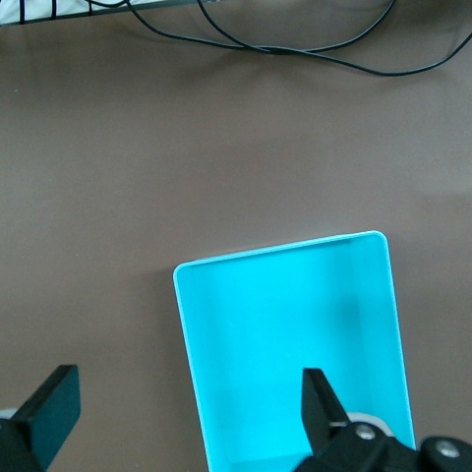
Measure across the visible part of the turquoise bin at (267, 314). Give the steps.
Actual size ≈ 26.1 cm
Edges: (192, 374), (399, 338)
Apparent size = sqrt((399 - 192)^2 + (374 - 338)^2) = 210 px
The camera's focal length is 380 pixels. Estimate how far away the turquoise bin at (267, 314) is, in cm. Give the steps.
Distance from the camera = focal length * actual size / apparent size = 380 * 26.1 / 210 = 47.2 cm
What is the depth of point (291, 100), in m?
0.509
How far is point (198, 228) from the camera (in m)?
0.521
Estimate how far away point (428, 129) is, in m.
0.508
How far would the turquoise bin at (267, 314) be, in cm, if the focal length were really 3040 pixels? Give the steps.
Distance from the camera = focal length * actual size / apparent size = 3040 * 26.1 / 210 = 377.8 cm
